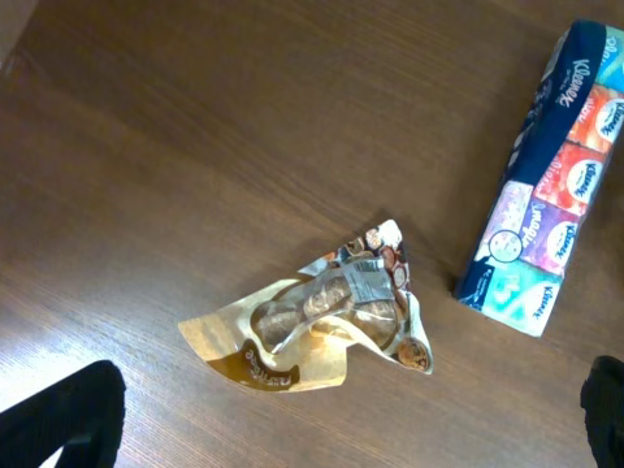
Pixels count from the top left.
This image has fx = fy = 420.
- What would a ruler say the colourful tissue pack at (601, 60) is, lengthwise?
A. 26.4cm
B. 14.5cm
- A.
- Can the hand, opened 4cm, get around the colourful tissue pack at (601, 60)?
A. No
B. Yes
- A.
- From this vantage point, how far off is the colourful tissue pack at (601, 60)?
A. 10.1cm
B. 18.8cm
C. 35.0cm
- C.
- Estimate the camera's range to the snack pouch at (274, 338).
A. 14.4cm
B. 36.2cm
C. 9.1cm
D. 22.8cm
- B.
